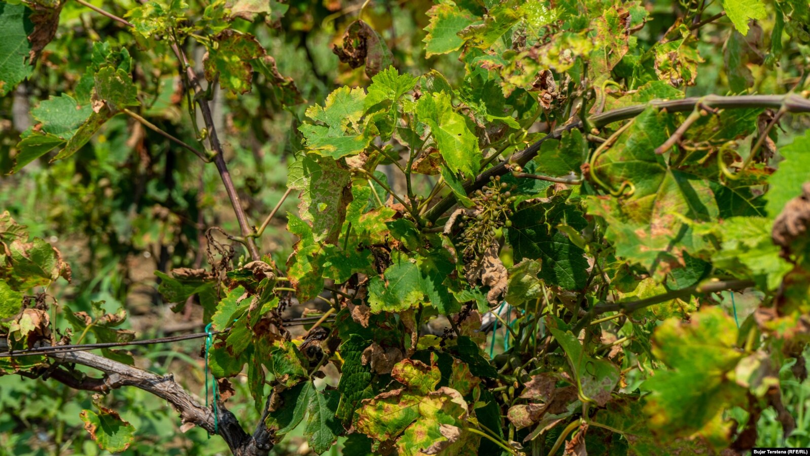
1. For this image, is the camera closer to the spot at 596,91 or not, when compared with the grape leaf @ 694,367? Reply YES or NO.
NO.
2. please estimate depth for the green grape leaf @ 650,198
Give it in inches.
About 25.9 inches from the camera.
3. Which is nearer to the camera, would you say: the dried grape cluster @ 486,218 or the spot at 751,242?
The spot at 751,242 sits closer.
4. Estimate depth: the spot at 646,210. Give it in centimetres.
Around 65.4 centimetres.
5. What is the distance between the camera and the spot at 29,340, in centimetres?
Looks like 90.7 centimetres.
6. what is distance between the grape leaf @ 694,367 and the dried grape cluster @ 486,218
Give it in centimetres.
That's roughly 22.2 centimetres.
